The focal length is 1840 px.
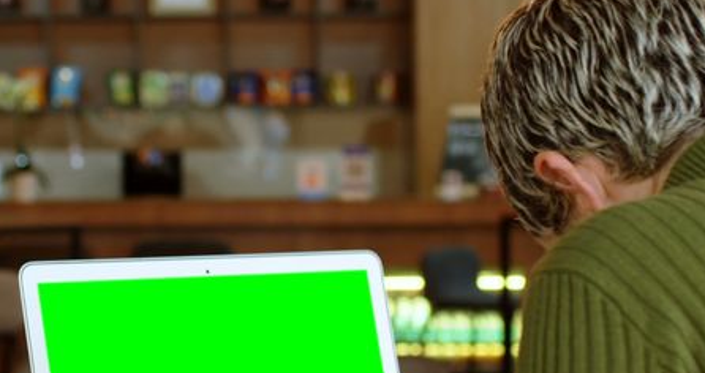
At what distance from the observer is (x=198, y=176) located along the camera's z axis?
416 inches

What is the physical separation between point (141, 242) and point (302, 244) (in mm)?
1039

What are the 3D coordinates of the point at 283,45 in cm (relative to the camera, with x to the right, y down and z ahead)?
(-40, -82, 1073)

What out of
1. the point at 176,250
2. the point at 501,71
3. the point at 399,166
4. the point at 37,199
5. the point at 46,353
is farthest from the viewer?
the point at 399,166

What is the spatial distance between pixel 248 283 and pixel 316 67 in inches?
344

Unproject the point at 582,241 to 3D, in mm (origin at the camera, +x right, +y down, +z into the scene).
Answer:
(151, 36, 1220)

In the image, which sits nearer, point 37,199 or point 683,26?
point 683,26

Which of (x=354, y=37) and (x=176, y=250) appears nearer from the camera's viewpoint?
(x=176, y=250)

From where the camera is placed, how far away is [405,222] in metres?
8.51

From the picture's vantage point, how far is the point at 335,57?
10.7 m

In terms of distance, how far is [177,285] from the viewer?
197 cm

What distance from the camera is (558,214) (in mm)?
1484

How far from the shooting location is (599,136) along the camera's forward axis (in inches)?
54.7

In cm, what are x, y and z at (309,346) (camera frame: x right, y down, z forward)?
(-5, 18, 201)

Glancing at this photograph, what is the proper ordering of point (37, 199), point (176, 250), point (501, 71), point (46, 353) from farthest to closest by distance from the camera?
point (37, 199)
point (176, 250)
point (46, 353)
point (501, 71)

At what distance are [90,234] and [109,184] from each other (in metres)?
2.20

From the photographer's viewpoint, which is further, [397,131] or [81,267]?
[397,131]

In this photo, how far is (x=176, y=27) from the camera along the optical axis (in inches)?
420

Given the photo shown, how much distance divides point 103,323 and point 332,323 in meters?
0.27

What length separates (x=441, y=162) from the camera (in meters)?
10.3

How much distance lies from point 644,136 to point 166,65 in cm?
940

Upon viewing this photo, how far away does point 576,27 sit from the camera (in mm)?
1374

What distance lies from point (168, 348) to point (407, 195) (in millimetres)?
8602
